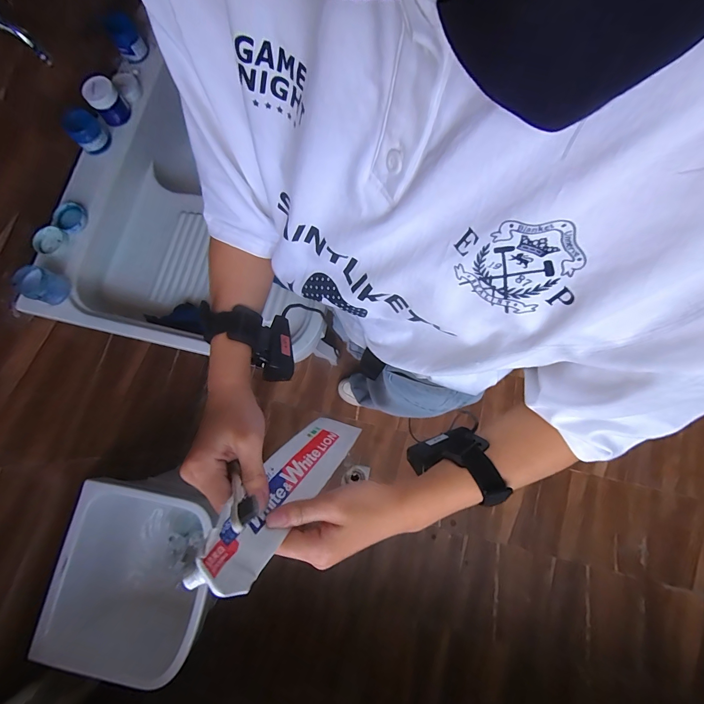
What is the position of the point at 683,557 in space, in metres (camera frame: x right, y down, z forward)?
(1.156, 0.718, 1.232)

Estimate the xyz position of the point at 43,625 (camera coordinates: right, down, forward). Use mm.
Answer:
(-708, 626, 811)

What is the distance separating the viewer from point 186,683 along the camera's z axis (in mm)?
1150

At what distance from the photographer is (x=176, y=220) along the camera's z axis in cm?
76.5

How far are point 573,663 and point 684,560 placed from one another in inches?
20.63

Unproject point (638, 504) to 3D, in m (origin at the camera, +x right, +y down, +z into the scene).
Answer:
(0.987, 0.524, 1.216)

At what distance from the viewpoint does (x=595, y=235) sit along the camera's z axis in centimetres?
15.9

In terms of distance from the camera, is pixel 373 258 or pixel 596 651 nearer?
pixel 373 258

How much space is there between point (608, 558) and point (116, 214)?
1791mm

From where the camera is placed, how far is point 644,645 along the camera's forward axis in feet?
3.93

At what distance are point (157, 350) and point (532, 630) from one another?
5.159ft

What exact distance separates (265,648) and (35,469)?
1.01 metres

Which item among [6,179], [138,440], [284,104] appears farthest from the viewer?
[138,440]

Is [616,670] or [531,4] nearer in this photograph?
[531,4]

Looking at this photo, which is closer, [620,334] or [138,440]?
[620,334]

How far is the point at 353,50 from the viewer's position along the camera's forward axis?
0.16 meters

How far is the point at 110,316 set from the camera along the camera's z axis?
66.6 centimetres

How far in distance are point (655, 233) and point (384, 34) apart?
5.54 inches

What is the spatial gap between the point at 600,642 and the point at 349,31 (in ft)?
5.78

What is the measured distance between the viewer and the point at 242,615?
1310mm

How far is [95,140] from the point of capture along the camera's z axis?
714 millimetres

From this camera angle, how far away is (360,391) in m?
1.26

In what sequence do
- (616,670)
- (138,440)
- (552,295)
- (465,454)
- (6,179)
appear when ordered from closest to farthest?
(552,295)
(465,454)
(6,179)
(138,440)
(616,670)
